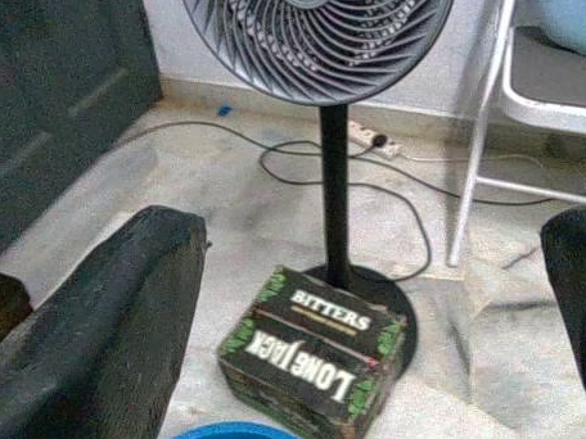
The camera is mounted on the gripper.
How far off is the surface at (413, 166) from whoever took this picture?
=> 1250 mm
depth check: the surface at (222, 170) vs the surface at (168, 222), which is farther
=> The surface at (222, 170)
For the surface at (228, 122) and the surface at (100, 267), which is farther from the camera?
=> The surface at (228, 122)
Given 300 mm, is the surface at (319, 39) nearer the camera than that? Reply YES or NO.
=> NO
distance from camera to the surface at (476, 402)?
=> 841 mm
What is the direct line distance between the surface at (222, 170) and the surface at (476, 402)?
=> 761 mm
